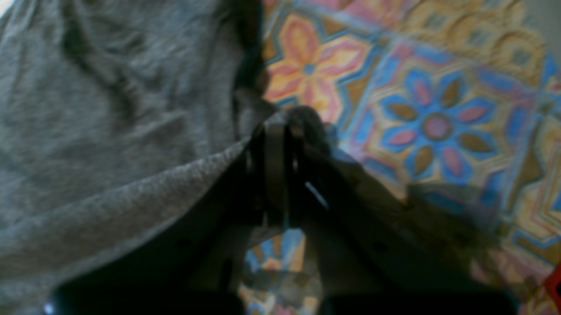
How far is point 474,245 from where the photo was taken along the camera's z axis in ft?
0.44

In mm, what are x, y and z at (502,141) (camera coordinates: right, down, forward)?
(131, -10, 140)

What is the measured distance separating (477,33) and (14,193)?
32.5cm

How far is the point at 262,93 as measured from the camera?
0.17 m

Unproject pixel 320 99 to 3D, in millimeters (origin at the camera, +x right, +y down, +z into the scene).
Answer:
(27, -39, 162)

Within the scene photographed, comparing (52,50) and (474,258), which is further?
(52,50)

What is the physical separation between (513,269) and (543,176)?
0.06 meters

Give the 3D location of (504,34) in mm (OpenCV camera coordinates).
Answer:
(140, -78, 148)

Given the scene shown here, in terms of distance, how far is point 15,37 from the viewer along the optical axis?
199 mm

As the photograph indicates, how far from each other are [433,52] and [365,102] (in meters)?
0.05

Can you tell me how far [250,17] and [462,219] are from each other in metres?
0.20

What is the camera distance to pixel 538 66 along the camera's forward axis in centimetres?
14.2

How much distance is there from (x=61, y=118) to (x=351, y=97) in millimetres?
202

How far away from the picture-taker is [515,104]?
141mm

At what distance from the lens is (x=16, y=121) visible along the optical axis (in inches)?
6.73

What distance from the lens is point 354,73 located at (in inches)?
6.34

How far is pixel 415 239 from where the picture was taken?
0.459 ft

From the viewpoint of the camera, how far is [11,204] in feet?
0.53

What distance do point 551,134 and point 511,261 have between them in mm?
76
